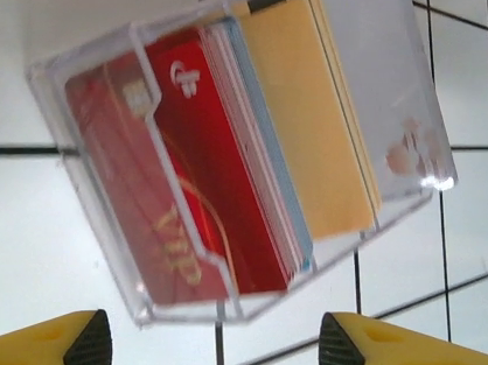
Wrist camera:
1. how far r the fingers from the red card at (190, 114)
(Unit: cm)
About 7 cm straight-line.
